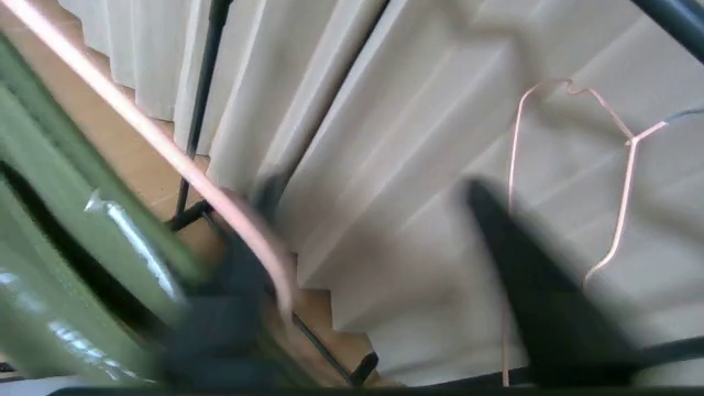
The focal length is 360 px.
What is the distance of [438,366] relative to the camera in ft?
3.082

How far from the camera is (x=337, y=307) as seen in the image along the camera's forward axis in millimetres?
1108

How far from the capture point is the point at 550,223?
2.007 feet

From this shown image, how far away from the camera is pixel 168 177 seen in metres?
1.141
